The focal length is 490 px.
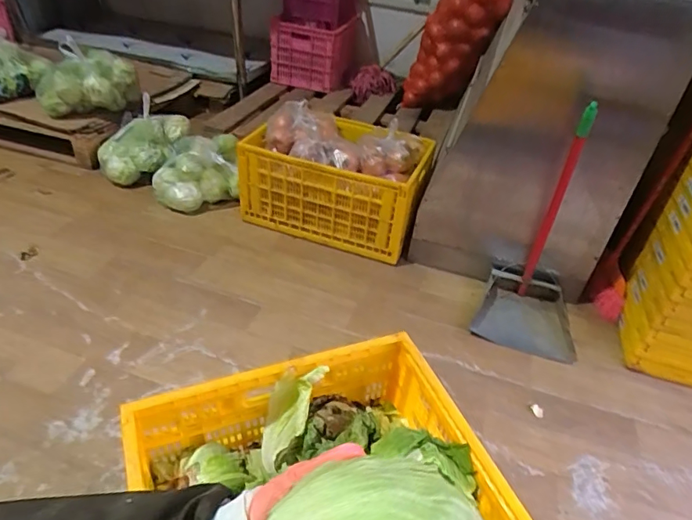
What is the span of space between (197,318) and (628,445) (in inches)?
44.29

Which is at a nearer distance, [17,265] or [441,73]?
[17,265]

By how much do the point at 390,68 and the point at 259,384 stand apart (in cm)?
233.4

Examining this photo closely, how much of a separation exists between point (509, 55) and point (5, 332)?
1503 millimetres

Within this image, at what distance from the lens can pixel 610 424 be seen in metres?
1.141

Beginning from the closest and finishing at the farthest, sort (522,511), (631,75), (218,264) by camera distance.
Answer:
(522,511) < (631,75) < (218,264)

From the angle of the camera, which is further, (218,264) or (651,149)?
(218,264)

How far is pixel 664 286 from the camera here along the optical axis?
3.869 ft

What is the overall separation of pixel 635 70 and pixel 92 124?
7.483 feet

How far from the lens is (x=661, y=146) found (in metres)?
1.203

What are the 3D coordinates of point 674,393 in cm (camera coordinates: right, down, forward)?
(82.5, 33.5, 123.6)

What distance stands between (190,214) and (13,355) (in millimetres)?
850

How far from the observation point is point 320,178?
1.547 m

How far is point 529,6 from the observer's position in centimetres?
107.2

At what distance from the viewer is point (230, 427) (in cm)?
66.9

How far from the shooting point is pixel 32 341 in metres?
1.324

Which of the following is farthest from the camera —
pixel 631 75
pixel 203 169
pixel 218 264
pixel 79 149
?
pixel 79 149

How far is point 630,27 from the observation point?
1.047 m

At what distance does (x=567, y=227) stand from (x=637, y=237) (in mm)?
190

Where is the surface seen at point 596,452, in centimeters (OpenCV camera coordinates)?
(55.0, 42.1, 107.9)

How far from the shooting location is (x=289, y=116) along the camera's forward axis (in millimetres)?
1761

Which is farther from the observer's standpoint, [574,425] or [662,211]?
[662,211]

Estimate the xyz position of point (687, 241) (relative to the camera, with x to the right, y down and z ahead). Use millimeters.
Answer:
(776, -42, 1117)
